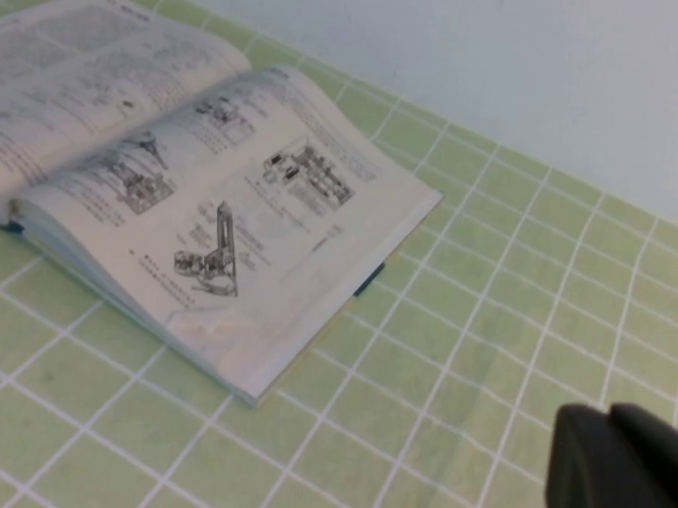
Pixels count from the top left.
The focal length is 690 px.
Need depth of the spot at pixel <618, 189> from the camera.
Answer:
In this image, the depth of the spot at pixel <618, 189> is roughly 24.5 inches.
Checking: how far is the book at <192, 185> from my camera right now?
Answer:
Along the camera's viewing axis, the book at <192, 185> is 18.0 inches out.
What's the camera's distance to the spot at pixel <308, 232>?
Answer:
Judging by eye, the spot at pixel <308, 232> is 19.1 inches from the camera.
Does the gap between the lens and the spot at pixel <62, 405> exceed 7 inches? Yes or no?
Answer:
Yes.
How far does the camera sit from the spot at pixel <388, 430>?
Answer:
From where the picture was taken, the spot at pixel <388, 430> is about 15.6 inches away.
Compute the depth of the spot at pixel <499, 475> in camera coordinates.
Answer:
The camera is separated from the spot at pixel <499, 475> by 15.6 inches.
